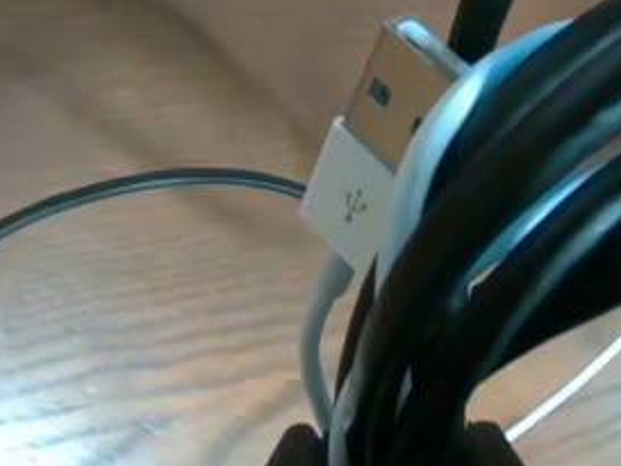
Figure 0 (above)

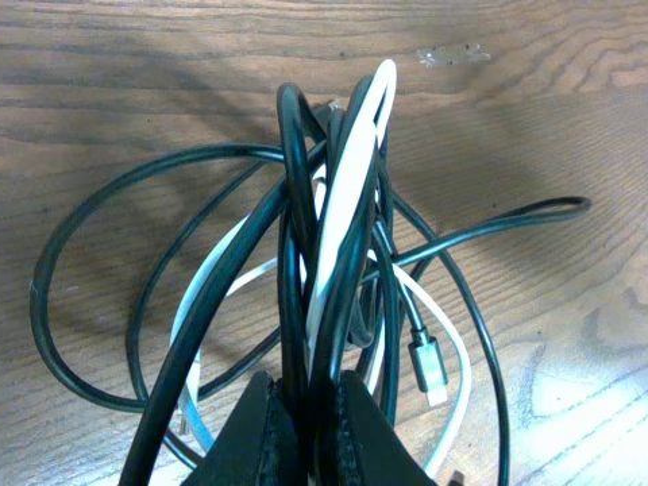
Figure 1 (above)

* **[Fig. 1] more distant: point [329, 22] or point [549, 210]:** point [549, 210]
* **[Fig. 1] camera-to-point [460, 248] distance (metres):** 0.300
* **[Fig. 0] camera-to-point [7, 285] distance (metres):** 0.277
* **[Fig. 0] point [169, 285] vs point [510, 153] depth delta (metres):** 0.230
